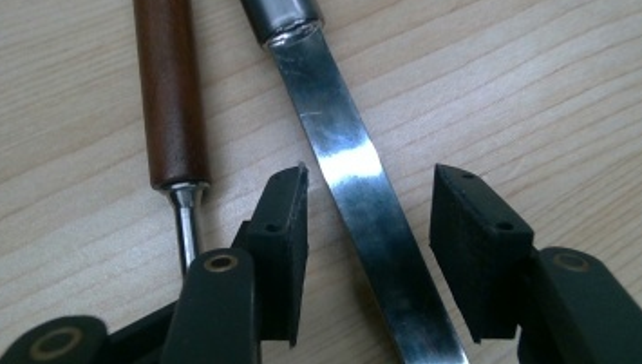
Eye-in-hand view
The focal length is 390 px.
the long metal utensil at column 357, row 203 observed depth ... 9.1 centimeters.
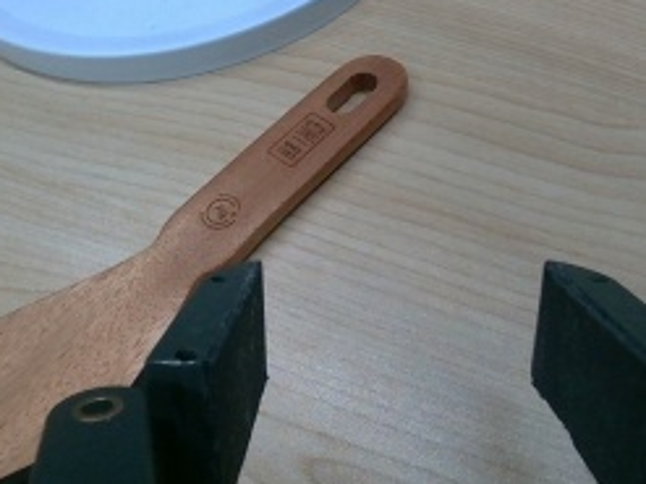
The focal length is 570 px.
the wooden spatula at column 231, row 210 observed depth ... 16.4 centimeters.
